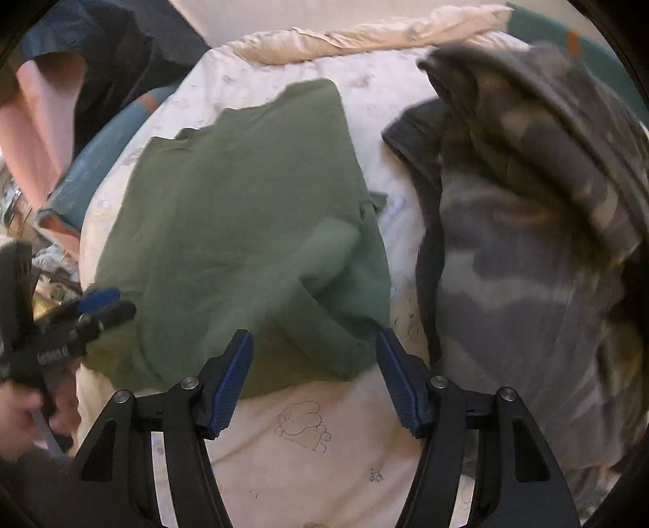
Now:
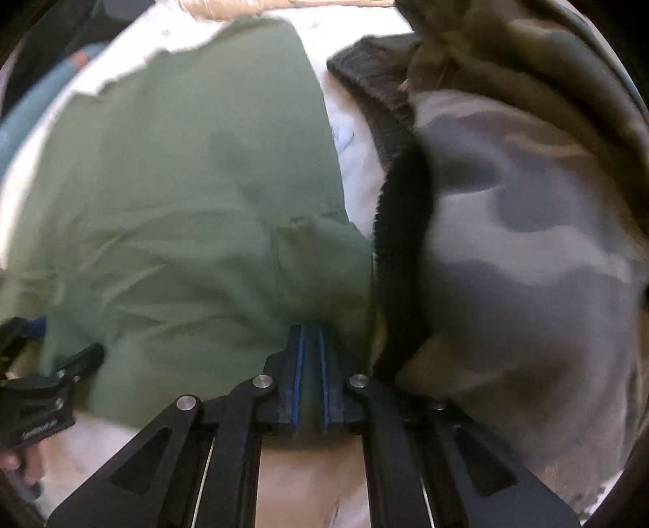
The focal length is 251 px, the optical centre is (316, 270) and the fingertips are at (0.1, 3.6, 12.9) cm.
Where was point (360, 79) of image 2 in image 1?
[408, 154]
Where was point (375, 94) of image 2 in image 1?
[419, 167]
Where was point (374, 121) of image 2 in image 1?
[421, 188]
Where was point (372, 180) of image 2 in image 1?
[415, 239]
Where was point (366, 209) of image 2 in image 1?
[410, 261]
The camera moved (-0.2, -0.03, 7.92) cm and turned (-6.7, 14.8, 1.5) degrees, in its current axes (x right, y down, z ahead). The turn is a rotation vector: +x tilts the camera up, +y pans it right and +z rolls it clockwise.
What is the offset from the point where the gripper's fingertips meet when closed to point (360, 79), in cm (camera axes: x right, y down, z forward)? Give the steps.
In image 1: (408, 154)
Lens distortion: too large to triangulate
Depth ≈ 16.1 cm
Right of the camera ≈ 3.7 cm
Down from the camera ≈ -15.8 cm
Offset = (right, down, depth) − fingertips = (3.7, -15.8, 16.1) − (0.1, 3.6, 12.9) = (3.6, -19.4, 3.2) cm
Would the fingertips close on that exact spot? no
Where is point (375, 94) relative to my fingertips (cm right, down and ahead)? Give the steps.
In image 1: (419, 167)
Lens distortion: too large to triangulate
Depth ≈ 15.6 cm
Right of the camera ≈ 4.7 cm
Down from the camera ≈ -13.7 cm
Offset = (right, down, depth) − fingertips = (4.7, -13.7, 15.6) − (0.1, 3.6, 12.9) = (4.6, -17.3, 2.7) cm
Would the fingertips close on that exact spot? no
